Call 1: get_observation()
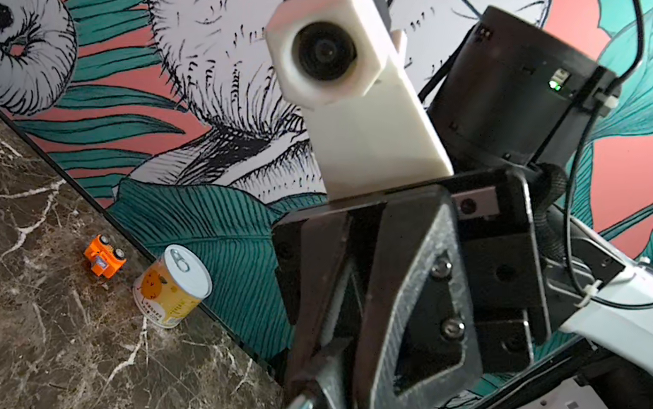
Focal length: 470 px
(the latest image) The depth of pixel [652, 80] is 0.645m.
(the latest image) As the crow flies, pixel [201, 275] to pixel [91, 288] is 0.133m.
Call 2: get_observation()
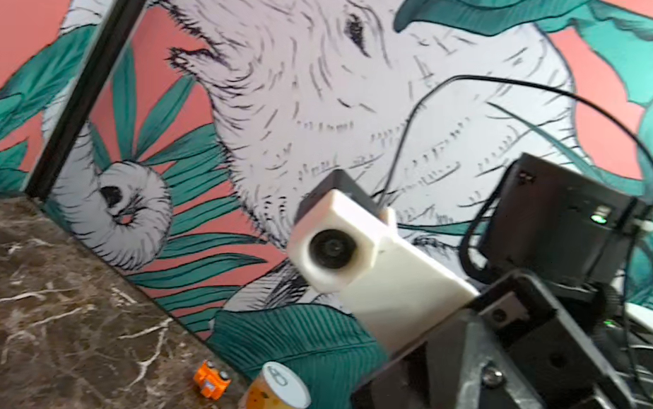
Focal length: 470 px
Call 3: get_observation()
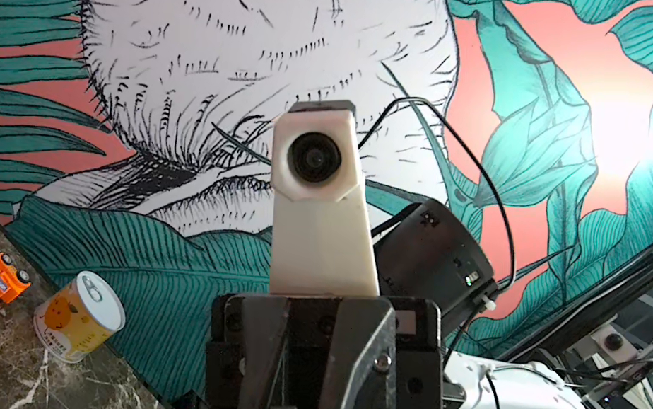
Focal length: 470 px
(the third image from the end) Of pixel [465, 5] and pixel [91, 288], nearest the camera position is pixel [91, 288].
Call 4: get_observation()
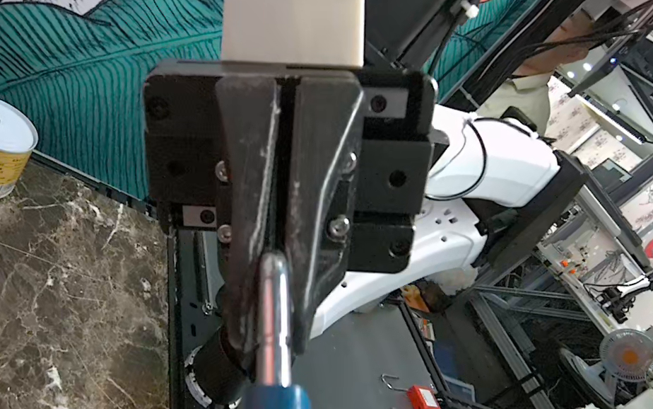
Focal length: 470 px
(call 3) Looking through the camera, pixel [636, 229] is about 0.809m away.
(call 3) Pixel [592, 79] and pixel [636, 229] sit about 0.246m from each other.
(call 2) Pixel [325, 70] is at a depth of 0.715m.
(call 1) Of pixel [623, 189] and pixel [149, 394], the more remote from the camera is pixel [623, 189].
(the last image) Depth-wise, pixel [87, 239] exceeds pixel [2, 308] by 0.125m.
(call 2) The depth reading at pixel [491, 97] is 0.694m.
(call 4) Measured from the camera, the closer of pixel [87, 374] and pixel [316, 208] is pixel [316, 208].
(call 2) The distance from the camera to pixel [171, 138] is 0.752m.
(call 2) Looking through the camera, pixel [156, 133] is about 0.753m away.
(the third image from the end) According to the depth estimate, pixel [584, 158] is 0.690m from the camera.
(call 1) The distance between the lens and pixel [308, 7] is 0.155m.
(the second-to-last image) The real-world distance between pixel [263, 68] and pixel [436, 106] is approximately 0.242m.
